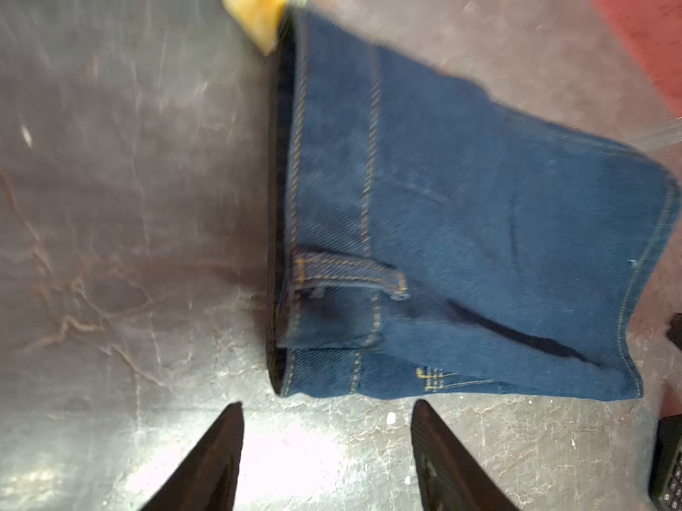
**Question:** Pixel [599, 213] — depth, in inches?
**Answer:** 12.6

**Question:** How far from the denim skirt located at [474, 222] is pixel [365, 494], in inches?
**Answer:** 7.4

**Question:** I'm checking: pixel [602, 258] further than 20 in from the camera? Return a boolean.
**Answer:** false

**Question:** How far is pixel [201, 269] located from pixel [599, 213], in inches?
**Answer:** 15.3

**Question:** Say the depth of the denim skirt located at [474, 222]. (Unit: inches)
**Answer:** 8.6

